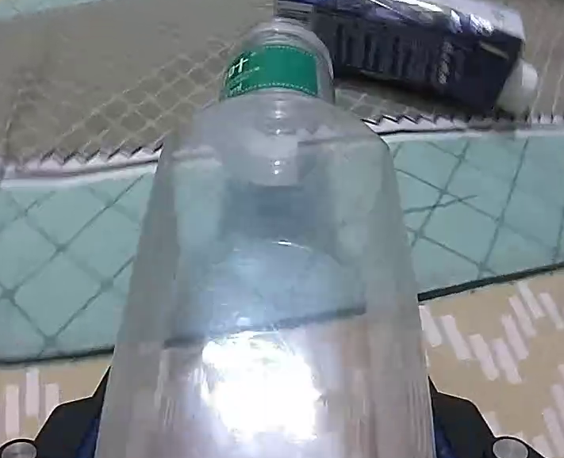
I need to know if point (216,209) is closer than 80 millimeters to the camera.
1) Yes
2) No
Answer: 2)
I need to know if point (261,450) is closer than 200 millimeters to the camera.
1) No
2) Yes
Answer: 2)
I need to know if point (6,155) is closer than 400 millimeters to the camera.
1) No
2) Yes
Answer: 2)
